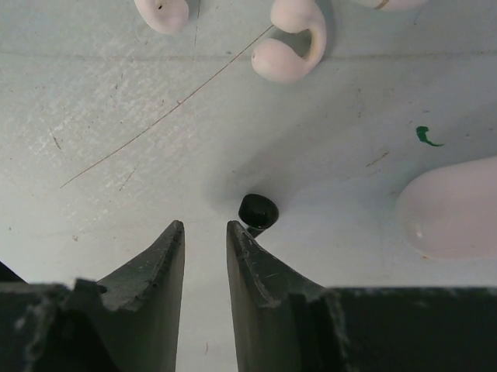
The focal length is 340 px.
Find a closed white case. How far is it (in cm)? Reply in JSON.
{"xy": [470, 205], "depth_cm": 11.5}
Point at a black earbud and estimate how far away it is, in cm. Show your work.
Location: (258, 210)
Edge pixels: (246, 194), (268, 227)
Size in pixels = √((268 - 246)² + (227 - 194)²) = 40 px
Physical size ≈ 1.8 cm
Depth = focal length · physical size / size in pixels = 340 · 1.8 / 40 = 15.3 cm
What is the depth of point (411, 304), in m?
0.033
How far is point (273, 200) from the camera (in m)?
0.155
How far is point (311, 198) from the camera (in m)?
0.150
